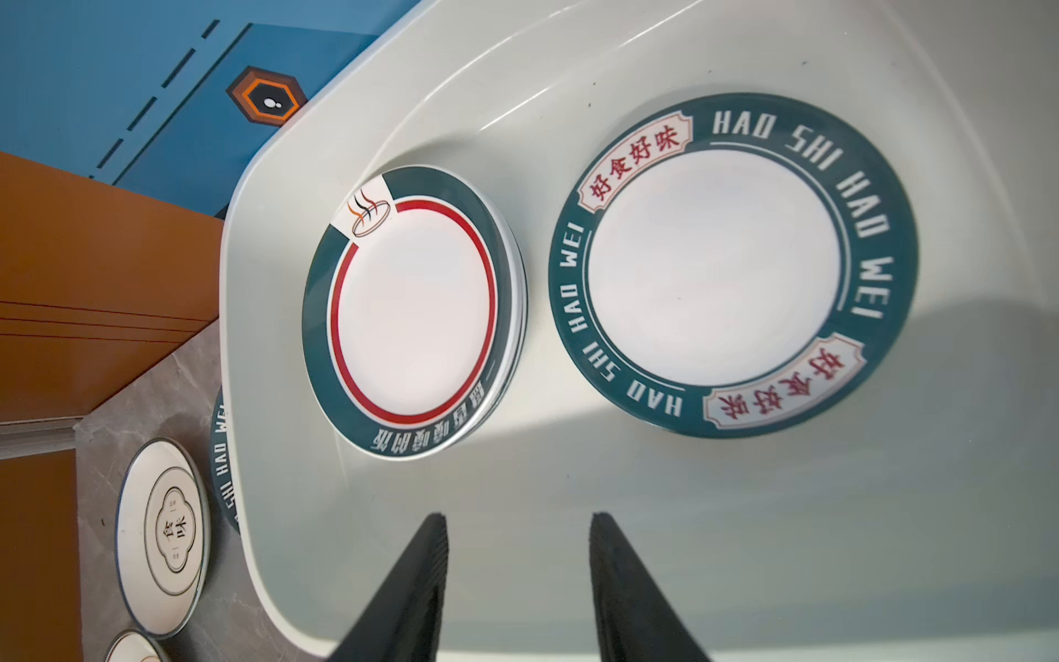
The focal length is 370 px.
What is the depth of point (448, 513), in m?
0.281
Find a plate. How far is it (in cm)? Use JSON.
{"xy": [413, 309], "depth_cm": 30.7}
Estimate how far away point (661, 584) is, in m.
0.177
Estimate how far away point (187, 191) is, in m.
0.298
